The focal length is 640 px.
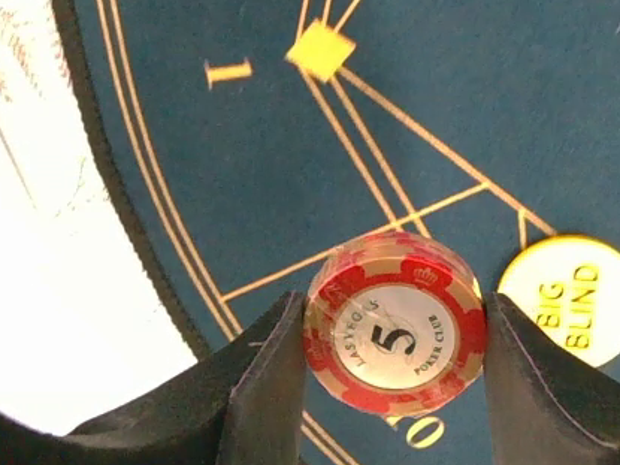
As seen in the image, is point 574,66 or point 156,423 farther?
point 574,66

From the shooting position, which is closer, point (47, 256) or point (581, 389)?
point (581, 389)

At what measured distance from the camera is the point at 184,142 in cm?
23.4

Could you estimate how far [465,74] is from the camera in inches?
7.90

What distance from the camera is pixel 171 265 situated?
25.2cm

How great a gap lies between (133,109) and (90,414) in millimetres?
139

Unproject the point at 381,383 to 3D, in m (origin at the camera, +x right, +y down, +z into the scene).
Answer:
(0.016, 0.033, 0.140)

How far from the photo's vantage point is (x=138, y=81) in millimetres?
230

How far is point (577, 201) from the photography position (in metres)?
0.205

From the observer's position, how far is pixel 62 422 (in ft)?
0.980

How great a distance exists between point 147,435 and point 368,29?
0.534 ft

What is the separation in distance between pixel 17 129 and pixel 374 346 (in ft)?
0.581

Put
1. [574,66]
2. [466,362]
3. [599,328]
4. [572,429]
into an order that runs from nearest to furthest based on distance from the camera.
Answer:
1. [572,429]
2. [466,362]
3. [574,66]
4. [599,328]

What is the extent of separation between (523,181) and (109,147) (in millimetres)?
146

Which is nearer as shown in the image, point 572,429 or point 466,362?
point 572,429

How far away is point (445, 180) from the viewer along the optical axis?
0.214m

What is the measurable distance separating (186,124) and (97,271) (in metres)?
0.074

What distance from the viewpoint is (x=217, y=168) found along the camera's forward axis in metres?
0.234

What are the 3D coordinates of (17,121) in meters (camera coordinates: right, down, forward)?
(-0.105, -0.041, 0.251)

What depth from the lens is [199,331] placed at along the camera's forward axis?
0.259 metres

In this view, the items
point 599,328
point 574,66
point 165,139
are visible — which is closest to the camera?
point 574,66

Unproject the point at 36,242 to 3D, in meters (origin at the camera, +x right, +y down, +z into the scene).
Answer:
(-0.105, 0.004, 0.269)

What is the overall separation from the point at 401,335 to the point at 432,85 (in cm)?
10.0
